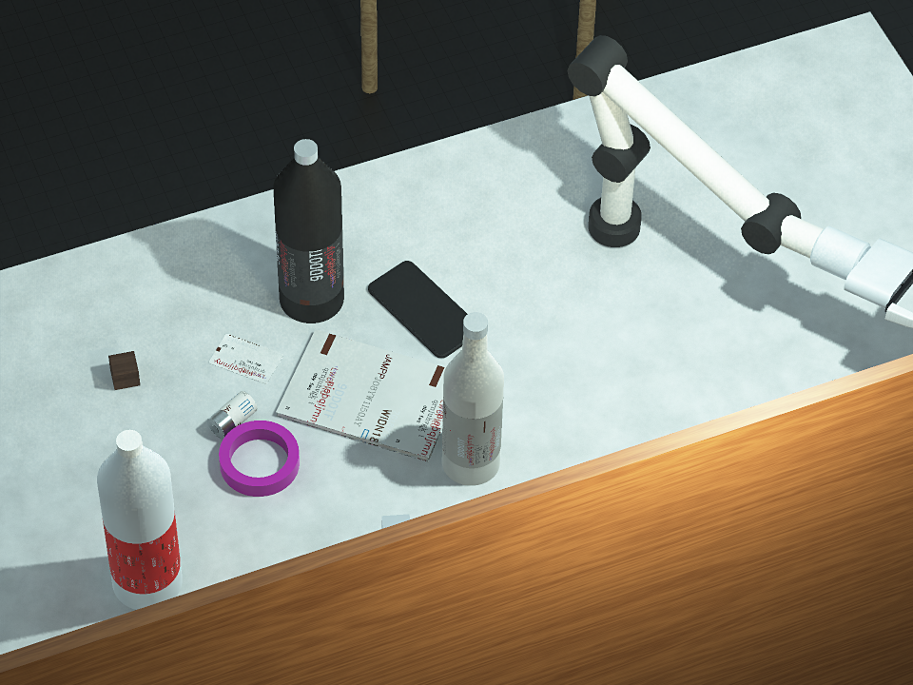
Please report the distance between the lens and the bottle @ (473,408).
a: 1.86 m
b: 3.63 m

b

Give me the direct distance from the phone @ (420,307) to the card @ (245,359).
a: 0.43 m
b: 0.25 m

b

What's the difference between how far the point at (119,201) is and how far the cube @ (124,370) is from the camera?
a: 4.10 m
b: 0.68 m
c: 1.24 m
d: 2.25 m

c

